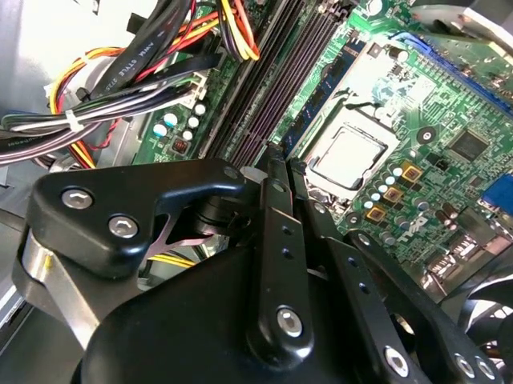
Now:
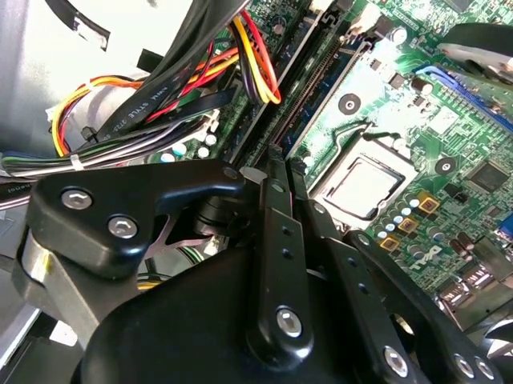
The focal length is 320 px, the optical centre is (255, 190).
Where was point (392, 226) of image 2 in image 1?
[377, 195]
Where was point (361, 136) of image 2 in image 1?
[344, 105]
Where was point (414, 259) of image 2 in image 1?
[401, 230]
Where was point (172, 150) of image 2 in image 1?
[164, 121]
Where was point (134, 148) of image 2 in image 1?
[125, 105]
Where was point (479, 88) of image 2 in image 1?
[448, 49]
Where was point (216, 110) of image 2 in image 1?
[203, 77]
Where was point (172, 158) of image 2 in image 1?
[164, 131]
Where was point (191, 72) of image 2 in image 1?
[175, 31]
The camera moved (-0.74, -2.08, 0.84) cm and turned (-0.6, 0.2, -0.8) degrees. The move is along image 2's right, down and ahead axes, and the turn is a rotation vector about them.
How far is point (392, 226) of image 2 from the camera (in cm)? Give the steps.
Match in image 1: (377, 195)
Lens distortion: small
With the camera's turn undone = (377, 195) rotated by (0.6, -0.2, 0.8) degrees = (376, 193)
Parallax in y = 193 - 226 = -33 px
Pixels from centre = 193 - 190 = 3 px
Depth = (focal length * move down - pixels from centre * move ahead) / parallax = (320 * (-2.08) - 3 * 0.84) / (-33) = (-665.6 - 2.52) / (-33) = -668.12 / (-33) = 20.2 cm
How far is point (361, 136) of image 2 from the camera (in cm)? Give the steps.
Match in image 1: (344, 105)
Lens distortion: small
With the camera's turn undone = (344, 105) rotated by (0.6, -0.2, 0.8) degrees = (344, 103)
Parallax in y = 103 - 136 = -33 px
Pixels from centre = 103 - 190 = -87 px
Depth = (focal length * move down - pixels from centre * move ahead) / parallax = (320 * (-2.08) - (-87) * 0.84) / (-33) = (-665.6 - (-73.08)) / (-33) = -592.52 / (-33) = 18.0 cm
